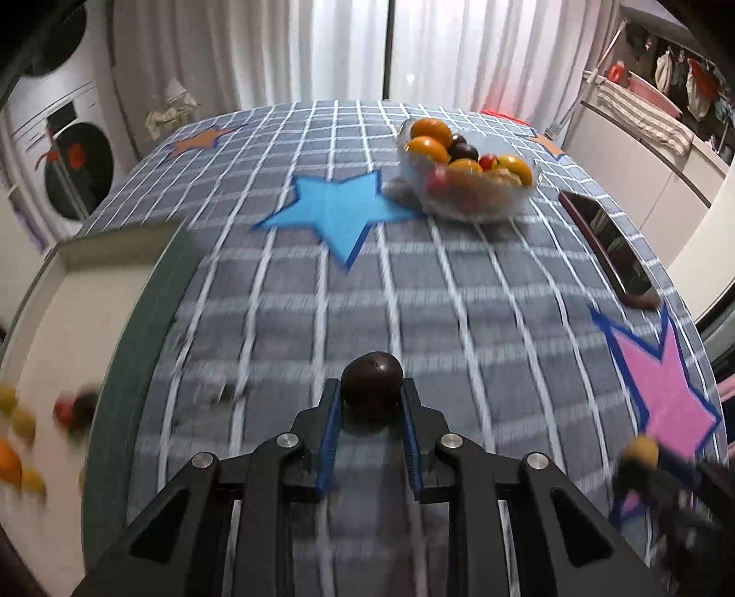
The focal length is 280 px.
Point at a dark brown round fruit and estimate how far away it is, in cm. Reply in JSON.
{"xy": [372, 382], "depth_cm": 10.7}
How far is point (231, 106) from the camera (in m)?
1.078
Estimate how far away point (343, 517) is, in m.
0.096
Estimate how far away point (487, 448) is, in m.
0.115
